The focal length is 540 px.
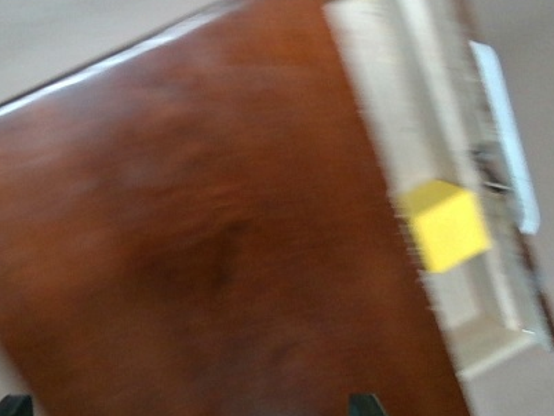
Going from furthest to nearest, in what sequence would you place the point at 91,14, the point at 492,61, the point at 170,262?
the point at 492,61 → the point at 91,14 → the point at 170,262

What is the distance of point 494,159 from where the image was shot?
390 mm

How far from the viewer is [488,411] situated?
68.3 centimetres

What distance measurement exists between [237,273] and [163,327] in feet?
0.180

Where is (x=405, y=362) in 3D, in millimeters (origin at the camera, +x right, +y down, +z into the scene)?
(86, 105, 370)

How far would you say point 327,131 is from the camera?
0.313 metres

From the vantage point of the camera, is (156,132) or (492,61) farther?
(492,61)

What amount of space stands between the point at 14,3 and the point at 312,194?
314mm

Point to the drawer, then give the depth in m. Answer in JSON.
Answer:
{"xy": [407, 76], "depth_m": 0.396}

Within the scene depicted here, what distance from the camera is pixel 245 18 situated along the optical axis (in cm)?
28.5

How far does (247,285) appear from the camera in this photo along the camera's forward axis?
12.74 inches

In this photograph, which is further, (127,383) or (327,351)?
(327,351)

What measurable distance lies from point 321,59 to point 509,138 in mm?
160

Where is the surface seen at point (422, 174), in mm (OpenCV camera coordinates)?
(113, -26, 431)

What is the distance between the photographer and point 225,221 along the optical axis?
0.310 m

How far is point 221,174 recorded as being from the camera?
302mm

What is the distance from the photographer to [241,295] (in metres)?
0.324

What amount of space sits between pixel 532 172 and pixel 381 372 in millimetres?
355

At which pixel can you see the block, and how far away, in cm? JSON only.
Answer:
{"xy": [447, 225], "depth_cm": 40.5}
